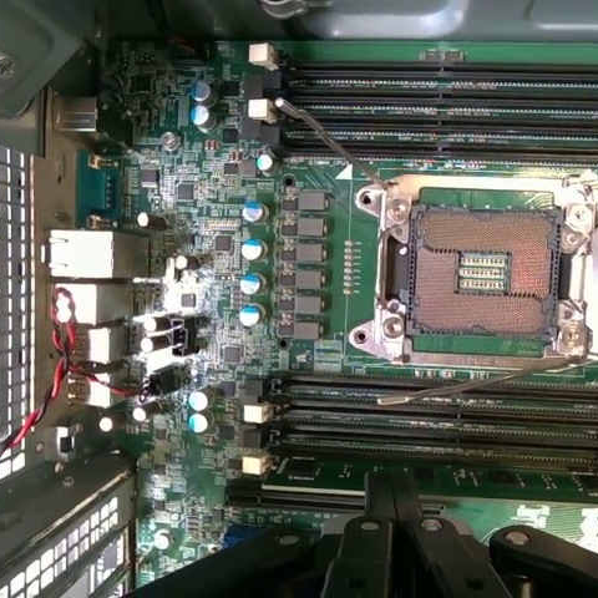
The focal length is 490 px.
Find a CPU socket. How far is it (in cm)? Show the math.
Position in the image: (480, 285)
Endpoints: (484, 365), (489, 177)
Apparent size = sqrt((489 - 484)^2 + (365 - 177)^2) = 188 px
Real size ≈ 7.5 cm
Distance from the camera = focal length * real size / apparent size = 490 * 7.5 / 188 = 19.5 cm
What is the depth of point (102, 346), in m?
0.193
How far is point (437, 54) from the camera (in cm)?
19.2
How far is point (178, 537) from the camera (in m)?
0.212
